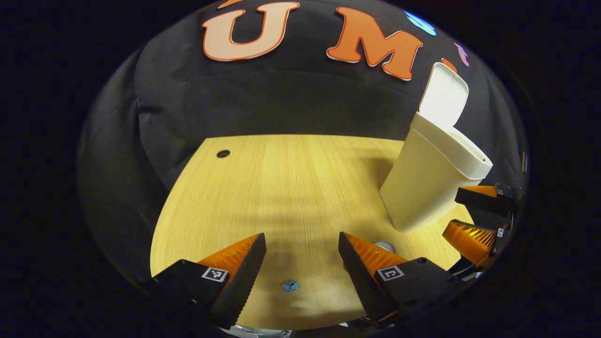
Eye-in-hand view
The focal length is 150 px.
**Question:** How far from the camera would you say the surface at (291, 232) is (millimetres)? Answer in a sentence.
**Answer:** The estimated depth of the surface at (291, 232) from the camera is 286 mm.

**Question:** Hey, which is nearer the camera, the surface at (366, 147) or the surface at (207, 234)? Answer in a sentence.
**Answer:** Depth-wise, of the surface at (366, 147) and the surface at (207, 234), the nearer is the surface at (207, 234).

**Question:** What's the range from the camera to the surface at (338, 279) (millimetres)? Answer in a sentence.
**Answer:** From where the picture was taken, the surface at (338, 279) is about 207 mm away.

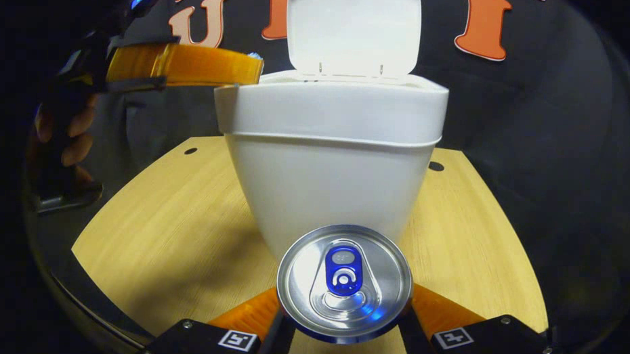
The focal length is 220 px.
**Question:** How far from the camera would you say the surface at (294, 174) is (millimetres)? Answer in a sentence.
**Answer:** The estimated depth of the surface at (294, 174) from the camera is 183 mm.

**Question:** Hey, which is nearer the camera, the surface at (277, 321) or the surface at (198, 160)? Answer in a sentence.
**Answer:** Depth-wise, of the surface at (277, 321) and the surface at (198, 160), the nearer is the surface at (277, 321).

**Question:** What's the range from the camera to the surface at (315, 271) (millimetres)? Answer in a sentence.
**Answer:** From where the picture was taken, the surface at (315, 271) is about 101 mm away.

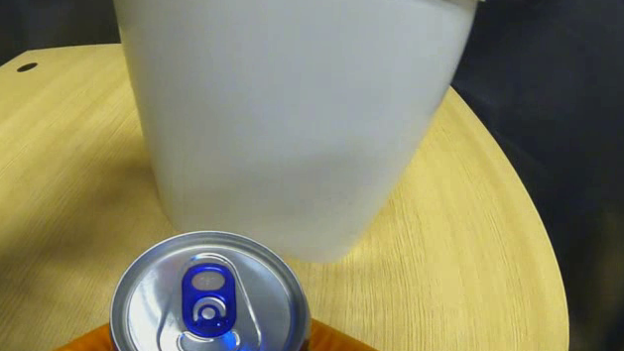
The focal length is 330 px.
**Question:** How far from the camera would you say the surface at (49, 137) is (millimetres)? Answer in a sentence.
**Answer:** The estimated depth of the surface at (49, 137) from the camera is 293 mm.

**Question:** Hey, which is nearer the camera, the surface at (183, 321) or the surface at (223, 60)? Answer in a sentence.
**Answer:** Depth-wise, of the surface at (183, 321) and the surface at (223, 60), the nearer is the surface at (183, 321).

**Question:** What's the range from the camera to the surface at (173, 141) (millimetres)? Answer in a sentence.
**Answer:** From where the picture was taken, the surface at (173, 141) is about 167 mm away.

